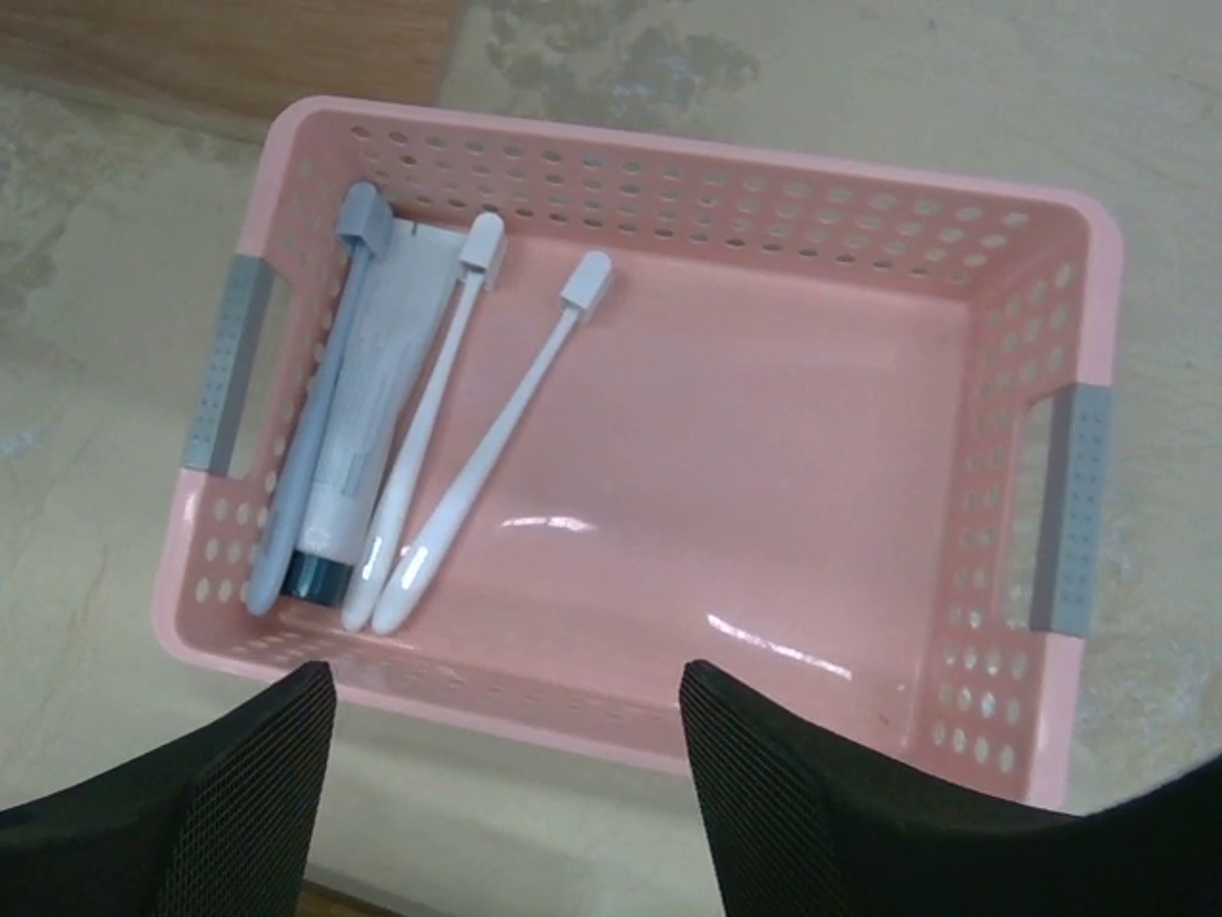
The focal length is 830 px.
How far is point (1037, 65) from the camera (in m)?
0.364
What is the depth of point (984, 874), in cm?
5.4
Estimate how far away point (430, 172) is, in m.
0.336
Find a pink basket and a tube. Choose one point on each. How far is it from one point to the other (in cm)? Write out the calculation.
Pink basket: at (757, 505), depth ~ 34.7 cm
Tube: at (413, 276), depth ~ 36.5 cm
Offset across the image ~ 17.7 cm
Depth offset = 36.5 - 34.7 = 1.8 cm
Distance = sqrt(offset across the image**2 + depth offset**2) = sqrt(17.7**2 + 1.8**2) = 17.8 cm
